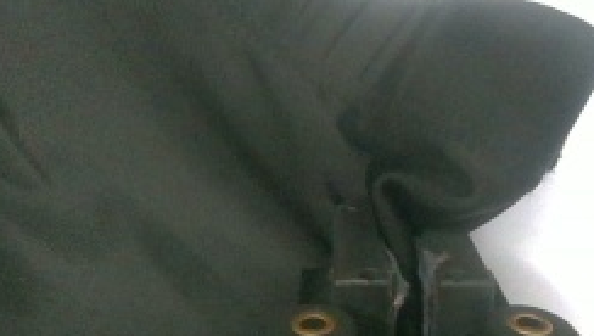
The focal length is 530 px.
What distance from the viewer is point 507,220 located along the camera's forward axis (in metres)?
0.12

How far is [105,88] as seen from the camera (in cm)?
15.2

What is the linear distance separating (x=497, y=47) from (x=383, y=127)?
0.03 m

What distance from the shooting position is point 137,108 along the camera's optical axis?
145 millimetres

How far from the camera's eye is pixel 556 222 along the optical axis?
0.12m

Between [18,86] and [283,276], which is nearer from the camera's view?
[283,276]

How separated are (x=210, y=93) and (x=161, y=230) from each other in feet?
0.12

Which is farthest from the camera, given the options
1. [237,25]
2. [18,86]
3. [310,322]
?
[18,86]

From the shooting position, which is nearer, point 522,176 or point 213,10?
point 522,176

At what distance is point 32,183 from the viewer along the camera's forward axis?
0.500 ft

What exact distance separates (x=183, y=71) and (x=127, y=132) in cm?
2.2

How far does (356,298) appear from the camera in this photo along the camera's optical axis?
0.247ft

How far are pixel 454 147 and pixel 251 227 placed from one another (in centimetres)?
4.8

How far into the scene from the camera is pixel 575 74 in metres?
0.10

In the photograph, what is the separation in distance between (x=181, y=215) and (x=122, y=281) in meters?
0.02

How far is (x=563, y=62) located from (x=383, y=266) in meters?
0.06

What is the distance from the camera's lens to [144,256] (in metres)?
0.12

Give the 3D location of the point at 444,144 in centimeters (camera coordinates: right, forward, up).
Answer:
(2.7, 9.6, 0.4)

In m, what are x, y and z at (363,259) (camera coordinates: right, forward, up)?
(0.010, 0.080, -0.014)

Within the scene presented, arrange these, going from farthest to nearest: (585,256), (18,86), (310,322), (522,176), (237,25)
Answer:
(18,86)
(237,25)
(585,256)
(522,176)
(310,322)

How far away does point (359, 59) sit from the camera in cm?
11.9

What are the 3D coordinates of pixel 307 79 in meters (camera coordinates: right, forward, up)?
(0.003, 0.122, 0.020)
